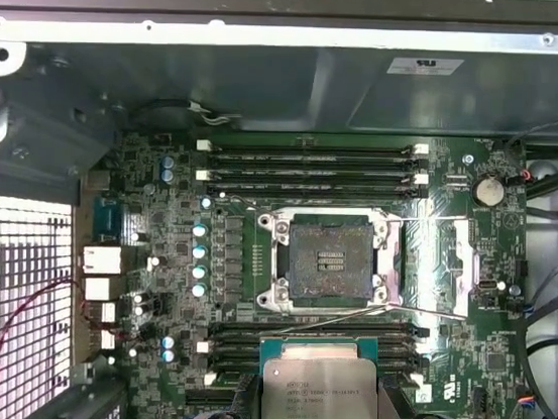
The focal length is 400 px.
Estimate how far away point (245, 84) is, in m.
0.202
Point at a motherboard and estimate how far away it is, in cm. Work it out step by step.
Position in the image: (282, 233)
Opposite edges: (127, 280), (524, 284)
Size in pixels = √((524 - 127)² + (284 - 280)²) = 397 px
Actual size ≈ 28.6 cm
Distance = focal length · actual size / size in pixels = 400 · 28.6 / 397 = 28.8 cm
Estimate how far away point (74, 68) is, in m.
0.170
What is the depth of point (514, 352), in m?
0.289
